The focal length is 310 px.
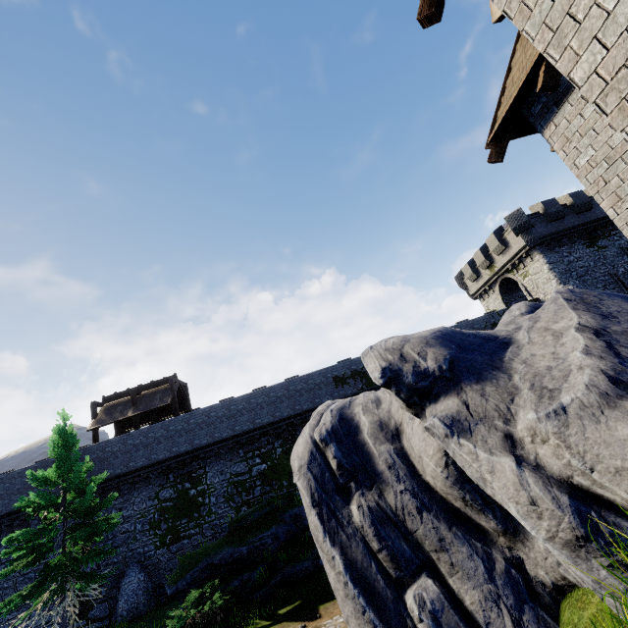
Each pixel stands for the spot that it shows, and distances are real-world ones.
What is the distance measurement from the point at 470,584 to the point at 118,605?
82.7 feet

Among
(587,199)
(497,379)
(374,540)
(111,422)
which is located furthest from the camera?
(587,199)

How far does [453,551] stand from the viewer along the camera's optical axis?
10.3 ft

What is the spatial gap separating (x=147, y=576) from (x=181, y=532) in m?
2.88

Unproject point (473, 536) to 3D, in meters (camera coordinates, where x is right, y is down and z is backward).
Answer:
(1.62, 2.25, -3.18)

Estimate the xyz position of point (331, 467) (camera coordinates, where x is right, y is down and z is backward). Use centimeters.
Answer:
(24, 215, -439)

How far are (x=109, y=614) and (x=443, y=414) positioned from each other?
2735 cm

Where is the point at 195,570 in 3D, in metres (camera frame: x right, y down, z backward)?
(-5.75, 12.47, -15.27)

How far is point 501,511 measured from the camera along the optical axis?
9.92 feet

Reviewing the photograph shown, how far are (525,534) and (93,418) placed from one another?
28.6 m

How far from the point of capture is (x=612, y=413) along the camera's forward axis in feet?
6.89

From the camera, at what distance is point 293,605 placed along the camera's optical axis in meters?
12.5

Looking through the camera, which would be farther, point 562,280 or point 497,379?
point 562,280

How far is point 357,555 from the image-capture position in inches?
141

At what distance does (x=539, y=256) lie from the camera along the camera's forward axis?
24.9 m

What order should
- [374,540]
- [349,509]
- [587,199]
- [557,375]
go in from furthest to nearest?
[587,199]
[349,509]
[374,540]
[557,375]

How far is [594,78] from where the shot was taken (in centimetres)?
267

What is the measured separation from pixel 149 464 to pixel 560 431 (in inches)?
998

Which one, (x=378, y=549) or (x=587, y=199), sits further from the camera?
(x=587, y=199)

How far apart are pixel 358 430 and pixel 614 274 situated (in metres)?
29.7

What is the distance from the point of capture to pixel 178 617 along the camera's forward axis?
12.3 m

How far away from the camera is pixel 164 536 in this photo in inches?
810

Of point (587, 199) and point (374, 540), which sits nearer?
point (374, 540)
